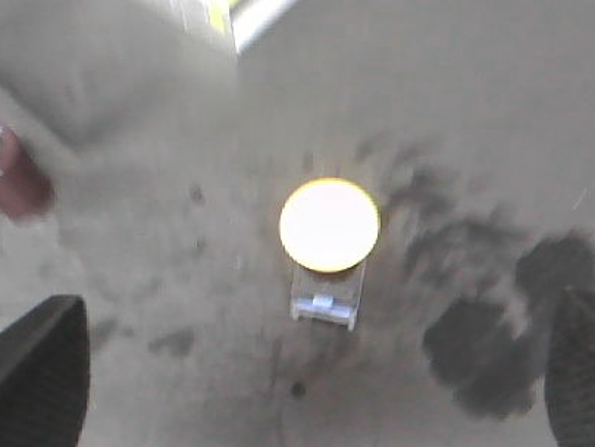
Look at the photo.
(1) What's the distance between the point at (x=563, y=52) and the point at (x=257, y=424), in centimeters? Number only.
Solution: 26.9
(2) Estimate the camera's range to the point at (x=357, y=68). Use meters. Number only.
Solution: 0.416
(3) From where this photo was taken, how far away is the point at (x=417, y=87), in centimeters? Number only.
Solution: 40.8
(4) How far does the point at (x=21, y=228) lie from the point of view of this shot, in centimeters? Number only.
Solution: 37.8
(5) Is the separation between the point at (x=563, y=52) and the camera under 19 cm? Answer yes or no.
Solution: No.
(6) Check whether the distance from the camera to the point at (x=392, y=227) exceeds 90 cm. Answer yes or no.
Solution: No.
